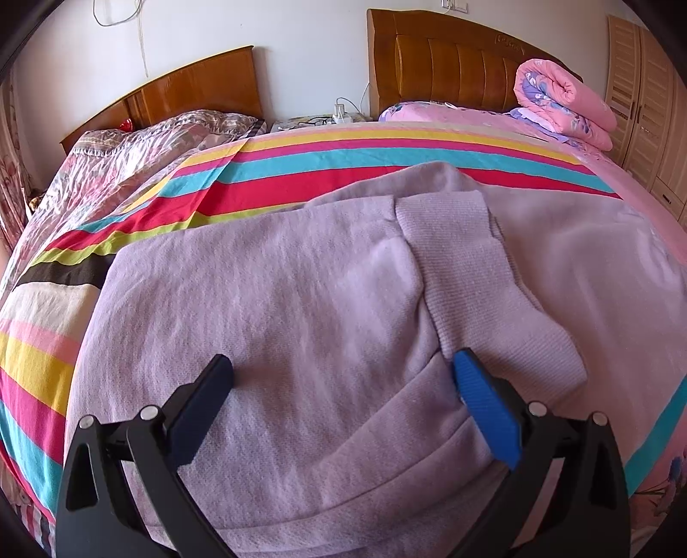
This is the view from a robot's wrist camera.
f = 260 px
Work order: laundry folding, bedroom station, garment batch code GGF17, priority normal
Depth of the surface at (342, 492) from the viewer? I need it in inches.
3.1
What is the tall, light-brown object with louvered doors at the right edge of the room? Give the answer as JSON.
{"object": "wardrobe"}
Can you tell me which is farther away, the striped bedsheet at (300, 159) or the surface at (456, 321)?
striped bedsheet at (300, 159)
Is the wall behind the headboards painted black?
No, the wall behind the headboards is white.
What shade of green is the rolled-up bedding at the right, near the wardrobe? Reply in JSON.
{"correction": "The rolled-up bedding near the wardrobe is not green; it is pink."}
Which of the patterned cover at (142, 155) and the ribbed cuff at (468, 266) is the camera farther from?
patterned cover
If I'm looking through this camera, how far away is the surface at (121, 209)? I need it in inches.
21.9
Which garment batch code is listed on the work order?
The garment batch code listed is GGF17.
